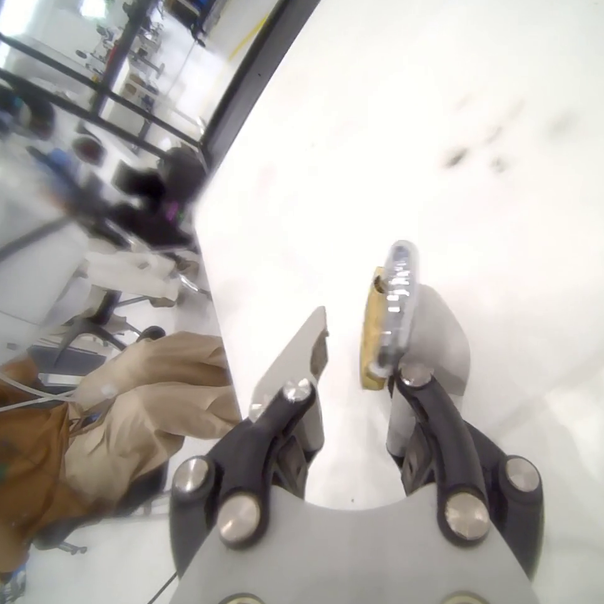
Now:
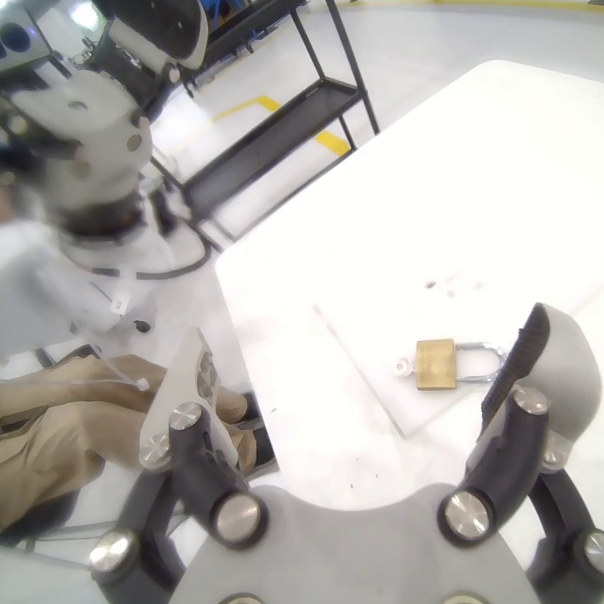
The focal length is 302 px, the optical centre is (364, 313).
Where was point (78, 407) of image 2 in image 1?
[138, 393]
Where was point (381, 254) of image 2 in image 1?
[370, 132]
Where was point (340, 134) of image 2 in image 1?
hidden
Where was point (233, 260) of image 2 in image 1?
[210, 208]
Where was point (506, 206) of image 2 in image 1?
out of view
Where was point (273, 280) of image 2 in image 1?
[244, 222]
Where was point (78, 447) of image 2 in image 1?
[148, 429]
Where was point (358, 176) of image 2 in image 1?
[332, 24]
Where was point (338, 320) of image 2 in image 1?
[318, 264]
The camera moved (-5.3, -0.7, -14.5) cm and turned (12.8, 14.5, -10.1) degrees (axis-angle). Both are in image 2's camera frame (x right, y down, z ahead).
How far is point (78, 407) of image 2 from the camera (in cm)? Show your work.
Same point in image 1: (138, 393)
Lens distortion: too large to triangulate
Depth ≈ 56.0 cm
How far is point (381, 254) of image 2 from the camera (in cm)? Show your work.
Same point in image 1: (370, 132)
Lens distortion: small
Without the rotation = (370, 132) rotated by (-12.8, -14.5, 10.1) degrees = (319, 209)
Disparity in x = 319 − 381 = -62 px
Pixels from centre = 319 − 364 = -45 px
Depth = (focal length × move right − pixels from centre × move ahead) / disparity = (302 × (-5.3) − (-45) × (-14.5)) / (-62) = (-1600.6 − 652.5) / (-62) = -2253.1 / (-62) = 36.3 cm
